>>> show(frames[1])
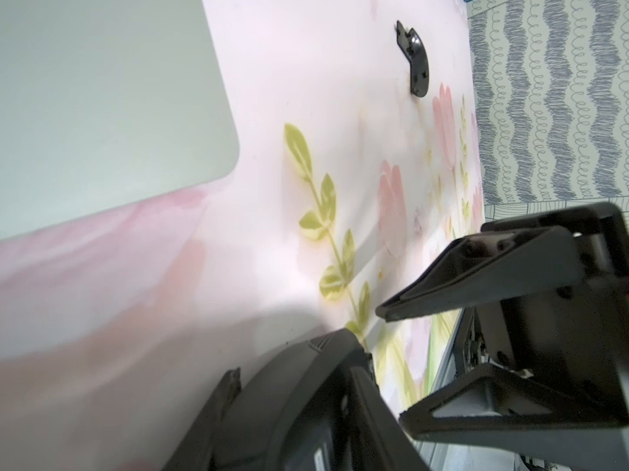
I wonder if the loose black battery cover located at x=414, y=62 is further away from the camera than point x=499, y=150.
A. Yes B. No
B
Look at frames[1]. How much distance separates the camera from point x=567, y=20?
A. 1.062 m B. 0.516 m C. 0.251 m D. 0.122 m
B
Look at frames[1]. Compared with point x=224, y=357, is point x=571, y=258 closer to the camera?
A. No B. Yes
A
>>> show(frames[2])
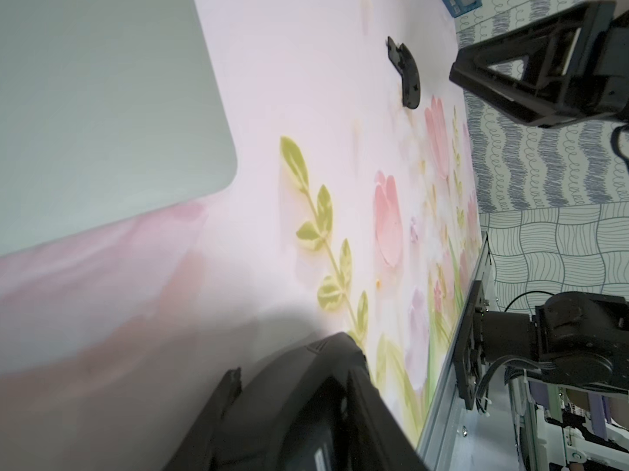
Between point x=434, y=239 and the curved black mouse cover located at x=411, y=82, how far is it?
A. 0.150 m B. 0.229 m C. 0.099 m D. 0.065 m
A
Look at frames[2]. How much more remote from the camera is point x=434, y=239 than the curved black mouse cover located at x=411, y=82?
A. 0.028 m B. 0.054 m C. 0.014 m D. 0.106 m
B
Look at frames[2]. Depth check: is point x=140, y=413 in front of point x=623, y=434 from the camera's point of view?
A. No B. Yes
B
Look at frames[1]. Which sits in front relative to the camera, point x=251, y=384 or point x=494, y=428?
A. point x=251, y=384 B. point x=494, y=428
A
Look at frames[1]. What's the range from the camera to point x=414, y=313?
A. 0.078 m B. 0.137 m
B
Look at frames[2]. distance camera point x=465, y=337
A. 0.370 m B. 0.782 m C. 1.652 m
A
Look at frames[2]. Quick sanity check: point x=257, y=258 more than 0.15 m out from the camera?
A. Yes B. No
B
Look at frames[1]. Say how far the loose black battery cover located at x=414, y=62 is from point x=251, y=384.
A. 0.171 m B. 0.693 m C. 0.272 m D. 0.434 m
C
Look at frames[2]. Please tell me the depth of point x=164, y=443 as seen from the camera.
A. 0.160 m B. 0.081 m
B
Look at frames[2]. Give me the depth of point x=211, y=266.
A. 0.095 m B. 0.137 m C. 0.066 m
A
